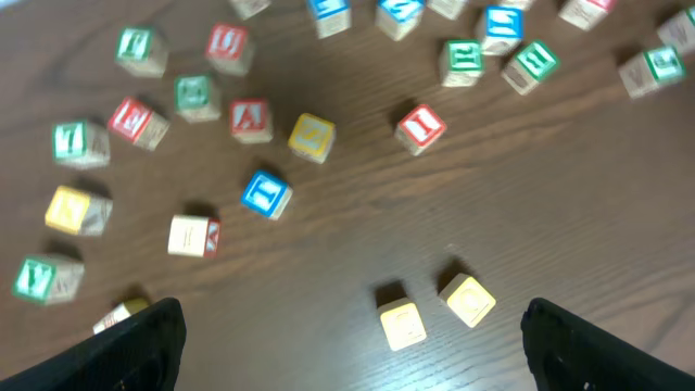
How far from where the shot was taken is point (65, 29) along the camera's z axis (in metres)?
0.35

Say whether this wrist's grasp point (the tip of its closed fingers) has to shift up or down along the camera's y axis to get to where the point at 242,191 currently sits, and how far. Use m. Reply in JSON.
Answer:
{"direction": "up", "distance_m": 0.038}

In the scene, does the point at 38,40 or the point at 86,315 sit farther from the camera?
the point at 38,40

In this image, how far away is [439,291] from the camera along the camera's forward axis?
313mm

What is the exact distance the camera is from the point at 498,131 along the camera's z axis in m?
0.33

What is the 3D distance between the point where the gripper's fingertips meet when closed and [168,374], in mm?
48

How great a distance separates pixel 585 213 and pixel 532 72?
0.452ft

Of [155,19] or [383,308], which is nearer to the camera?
[383,308]

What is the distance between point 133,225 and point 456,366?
0.32 m

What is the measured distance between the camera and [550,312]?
8.3 cm

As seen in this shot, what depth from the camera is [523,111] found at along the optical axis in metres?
0.34

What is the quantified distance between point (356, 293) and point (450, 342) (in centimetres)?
9.2

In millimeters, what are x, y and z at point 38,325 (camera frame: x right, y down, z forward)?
(-277, 115, 310)

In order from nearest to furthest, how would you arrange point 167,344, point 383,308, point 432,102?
point 167,344
point 383,308
point 432,102

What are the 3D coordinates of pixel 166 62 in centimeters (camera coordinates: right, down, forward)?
(-18.0, -13.1, 34.3)

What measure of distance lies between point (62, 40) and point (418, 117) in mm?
359

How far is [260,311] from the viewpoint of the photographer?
0.31 m

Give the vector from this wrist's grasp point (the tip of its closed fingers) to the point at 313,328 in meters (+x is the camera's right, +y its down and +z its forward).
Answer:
(-0.032, 0.083, 0.214)

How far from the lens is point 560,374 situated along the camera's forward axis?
77 millimetres

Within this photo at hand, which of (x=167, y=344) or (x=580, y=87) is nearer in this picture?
(x=167, y=344)

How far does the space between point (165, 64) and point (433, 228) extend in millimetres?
302

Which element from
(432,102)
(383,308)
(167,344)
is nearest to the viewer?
(167,344)

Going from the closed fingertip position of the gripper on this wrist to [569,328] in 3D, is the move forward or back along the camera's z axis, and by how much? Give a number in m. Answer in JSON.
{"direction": "back", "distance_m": 0.021}

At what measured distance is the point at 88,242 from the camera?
320 mm

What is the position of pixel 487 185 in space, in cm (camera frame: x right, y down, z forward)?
(12.6, -1.0, 32.6)

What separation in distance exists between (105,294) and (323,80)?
0.28 meters

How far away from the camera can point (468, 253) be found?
317 mm
